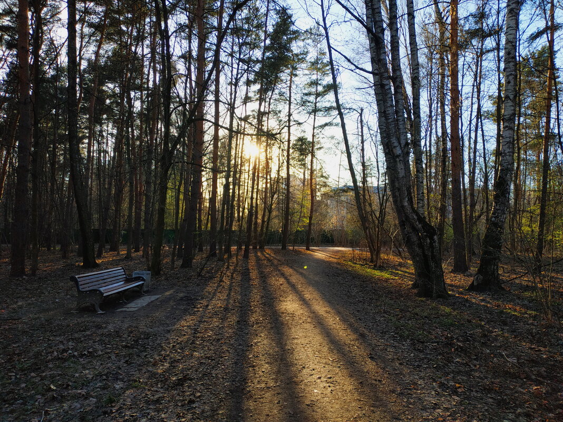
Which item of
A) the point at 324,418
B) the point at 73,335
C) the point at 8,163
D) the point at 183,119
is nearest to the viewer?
the point at 324,418

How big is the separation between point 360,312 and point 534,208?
29.7ft

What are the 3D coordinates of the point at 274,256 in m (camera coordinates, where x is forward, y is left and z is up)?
(18.05, 0.42, -2.71)

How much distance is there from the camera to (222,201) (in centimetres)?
1169

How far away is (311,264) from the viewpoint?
1480cm

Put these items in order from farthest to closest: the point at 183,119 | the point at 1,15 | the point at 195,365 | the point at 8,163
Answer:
the point at 8,163 > the point at 1,15 > the point at 183,119 > the point at 195,365

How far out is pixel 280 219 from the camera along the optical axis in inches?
1169

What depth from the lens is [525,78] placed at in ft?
40.3

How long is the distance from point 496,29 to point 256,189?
487 inches

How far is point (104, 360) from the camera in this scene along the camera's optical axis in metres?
3.79

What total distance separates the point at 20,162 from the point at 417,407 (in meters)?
11.1

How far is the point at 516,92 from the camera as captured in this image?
704 cm

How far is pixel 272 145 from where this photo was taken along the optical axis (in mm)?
11102

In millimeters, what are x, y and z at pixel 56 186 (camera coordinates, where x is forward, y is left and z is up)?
(11430, 8503, 937)

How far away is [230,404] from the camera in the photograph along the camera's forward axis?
2.97m

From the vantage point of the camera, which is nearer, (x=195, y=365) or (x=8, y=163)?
(x=195, y=365)

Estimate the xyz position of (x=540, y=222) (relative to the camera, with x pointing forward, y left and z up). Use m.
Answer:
(9.65, -8.25, -0.35)

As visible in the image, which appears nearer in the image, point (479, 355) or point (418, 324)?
point (479, 355)

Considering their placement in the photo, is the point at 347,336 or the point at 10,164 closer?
the point at 347,336

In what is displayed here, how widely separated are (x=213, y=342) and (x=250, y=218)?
454 inches

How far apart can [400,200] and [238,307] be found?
14.6ft

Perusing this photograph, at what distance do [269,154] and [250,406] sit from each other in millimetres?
17539

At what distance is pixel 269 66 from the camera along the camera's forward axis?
9.27m
